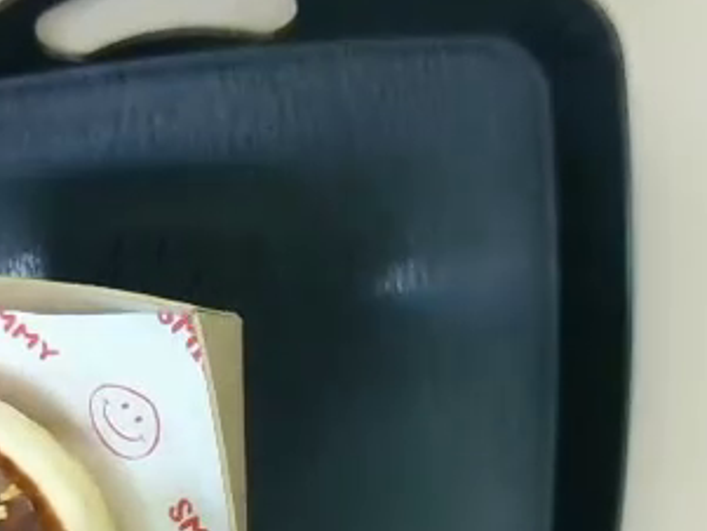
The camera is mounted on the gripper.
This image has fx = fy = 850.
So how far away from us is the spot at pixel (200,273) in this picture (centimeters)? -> Approximately 28.5 centimeters
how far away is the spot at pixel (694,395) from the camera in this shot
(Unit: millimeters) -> Approximately 302 millimeters
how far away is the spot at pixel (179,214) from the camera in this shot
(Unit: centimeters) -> Approximately 28.2 centimeters
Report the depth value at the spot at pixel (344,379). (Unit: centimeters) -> Approximately 29.1 centimeters
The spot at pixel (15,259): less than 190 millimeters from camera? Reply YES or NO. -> NO
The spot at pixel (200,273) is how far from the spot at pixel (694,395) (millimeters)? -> Approximately 186 millimeters
